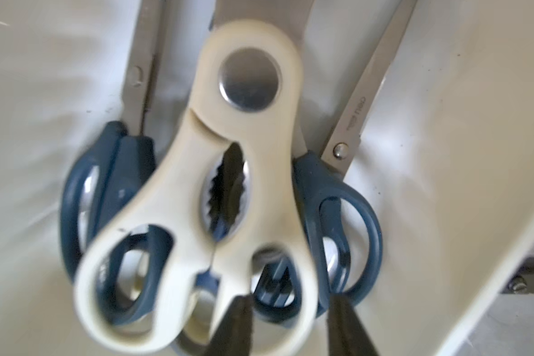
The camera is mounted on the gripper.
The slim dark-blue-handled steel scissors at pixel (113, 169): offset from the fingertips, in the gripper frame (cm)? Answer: Left 6.5 centimetres, up 2.6 centimetres and forward 3.6 centimetres.
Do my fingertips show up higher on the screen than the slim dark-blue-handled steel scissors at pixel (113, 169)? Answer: No.
